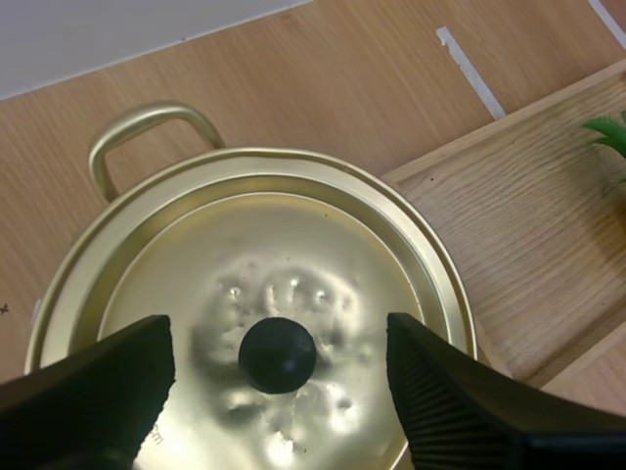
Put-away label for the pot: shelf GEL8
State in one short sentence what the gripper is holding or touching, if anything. The gripper doesn't appear to be holding anything; its fingers are open on either side of the black knob.
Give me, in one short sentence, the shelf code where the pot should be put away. The pot should go on shelf GEL8.
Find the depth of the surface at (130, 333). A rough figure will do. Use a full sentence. The z-distance from the camera to the surface at (130, 333) is 94 millimetres.
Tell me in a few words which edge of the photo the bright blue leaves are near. Right edge, but they're green.
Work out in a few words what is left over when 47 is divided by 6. A remainder of 5.
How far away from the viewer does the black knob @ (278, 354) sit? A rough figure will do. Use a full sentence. The distance between the camera and the black knob @ (278, 354) comes out to 122 millimetres.
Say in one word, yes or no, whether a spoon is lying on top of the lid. No
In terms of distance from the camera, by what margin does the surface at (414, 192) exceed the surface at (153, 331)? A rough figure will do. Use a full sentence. The distance from the camera to the surface at (414, 192) minus the distance to the surface at (153, 331) comes out to 145 millimetres.
